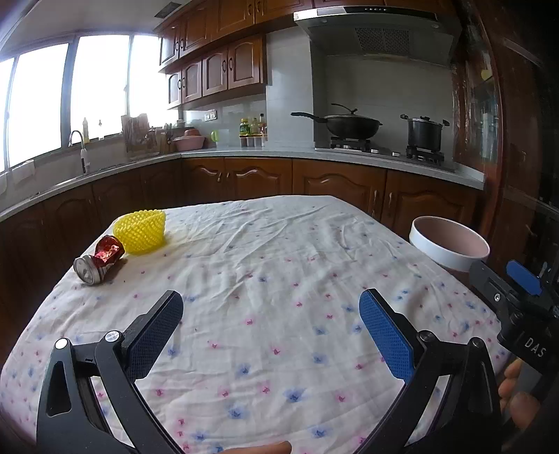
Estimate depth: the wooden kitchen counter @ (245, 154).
about 114.3 centimetres
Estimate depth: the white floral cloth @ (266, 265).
about 31.2 centimetres
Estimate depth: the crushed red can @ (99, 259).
about 25.0 centimetres
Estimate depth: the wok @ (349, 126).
about 98.4 centimetres
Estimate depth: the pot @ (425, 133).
about 79.0 centimetres
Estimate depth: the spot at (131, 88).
about 142.6 centimetres
